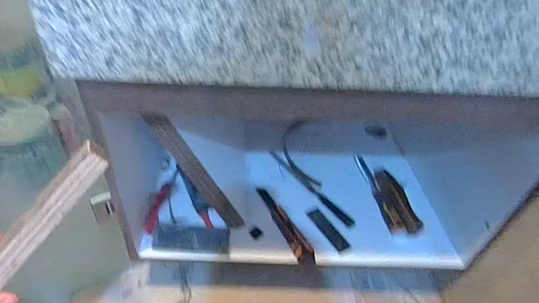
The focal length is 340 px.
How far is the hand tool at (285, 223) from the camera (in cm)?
84.1
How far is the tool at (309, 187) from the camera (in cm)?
96.1
